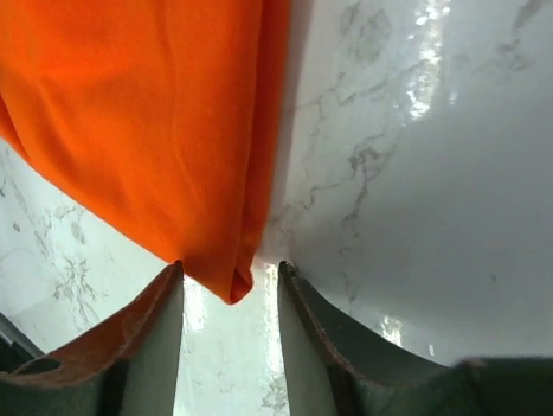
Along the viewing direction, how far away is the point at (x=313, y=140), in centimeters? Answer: 12.6
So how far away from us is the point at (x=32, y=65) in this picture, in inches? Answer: 6.8
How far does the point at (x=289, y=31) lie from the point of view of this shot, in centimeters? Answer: 11.7
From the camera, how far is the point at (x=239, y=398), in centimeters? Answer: 20.3
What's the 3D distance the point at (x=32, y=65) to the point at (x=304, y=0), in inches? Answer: 4.7
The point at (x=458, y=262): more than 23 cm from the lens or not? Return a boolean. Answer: False
